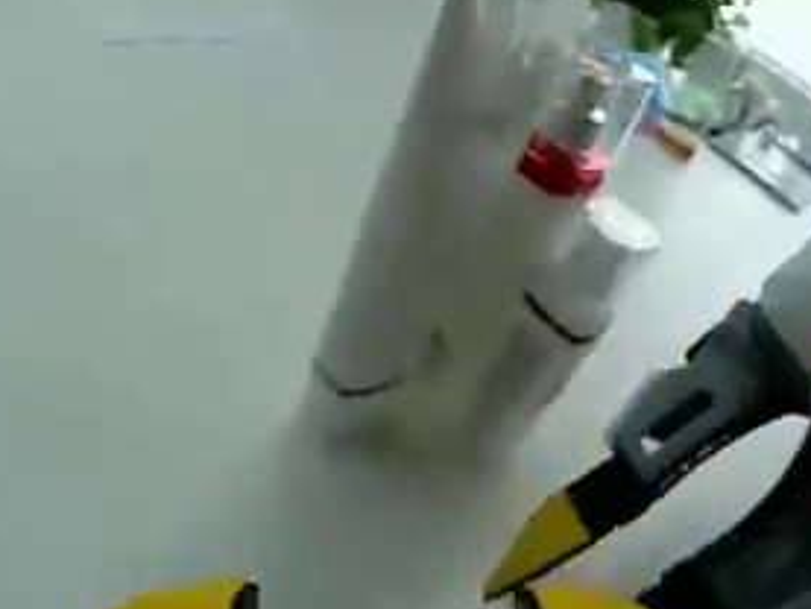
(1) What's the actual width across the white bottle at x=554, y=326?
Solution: 3.0 cm
